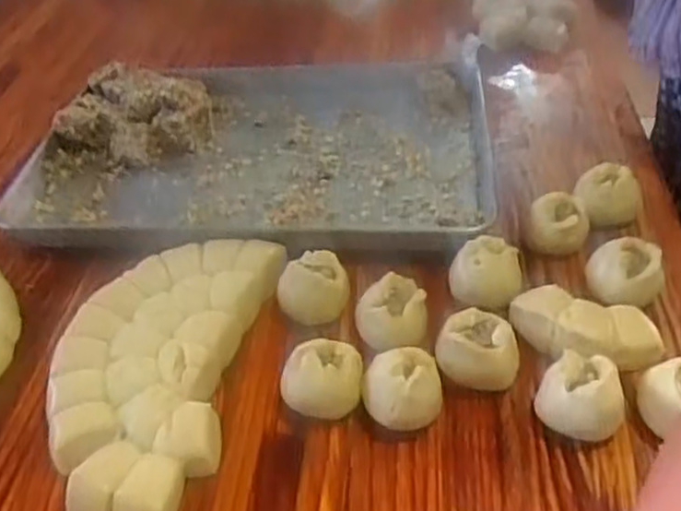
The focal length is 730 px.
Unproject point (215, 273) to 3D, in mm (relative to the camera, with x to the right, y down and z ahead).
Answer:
(-138, 20, 808)

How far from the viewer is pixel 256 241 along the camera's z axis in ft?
2.710

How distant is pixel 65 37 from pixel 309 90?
0.741 meters

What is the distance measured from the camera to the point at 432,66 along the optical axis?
3.650ft

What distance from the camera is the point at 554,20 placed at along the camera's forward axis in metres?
1.362

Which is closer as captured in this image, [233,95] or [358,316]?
[358,316]

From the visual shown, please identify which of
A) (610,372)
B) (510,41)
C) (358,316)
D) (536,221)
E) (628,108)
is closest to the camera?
(610,372)

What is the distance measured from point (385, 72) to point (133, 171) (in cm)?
40.3

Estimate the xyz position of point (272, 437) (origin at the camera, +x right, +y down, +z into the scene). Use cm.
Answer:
(-6.6, 17.5, 70.7)

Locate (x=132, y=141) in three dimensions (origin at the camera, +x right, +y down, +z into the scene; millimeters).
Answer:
(-293, -160, 1031)

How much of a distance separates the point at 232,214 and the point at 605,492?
0.551 metres

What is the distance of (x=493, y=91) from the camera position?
1.143 m

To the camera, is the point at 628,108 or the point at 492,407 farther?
the point at 628,108

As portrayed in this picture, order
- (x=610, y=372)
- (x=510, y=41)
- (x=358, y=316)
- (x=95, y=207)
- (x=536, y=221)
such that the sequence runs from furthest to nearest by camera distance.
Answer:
1. (x=510, y=41)
2. (x=95, y=207)
3. (x=536, y=221)
4. (x=358, y=316)
5. (x=610, y=372)

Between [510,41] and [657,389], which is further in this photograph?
[510,41]

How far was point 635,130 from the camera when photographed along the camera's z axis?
1.076m

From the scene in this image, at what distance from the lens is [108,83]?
1.118 m

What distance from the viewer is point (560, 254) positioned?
847mm

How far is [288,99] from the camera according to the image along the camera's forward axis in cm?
116.2

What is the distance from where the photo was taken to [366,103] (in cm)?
117.7

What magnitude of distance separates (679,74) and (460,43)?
0.413 meters

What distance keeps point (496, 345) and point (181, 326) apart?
30.9cm

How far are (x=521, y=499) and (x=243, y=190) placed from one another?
54.2 centimetres
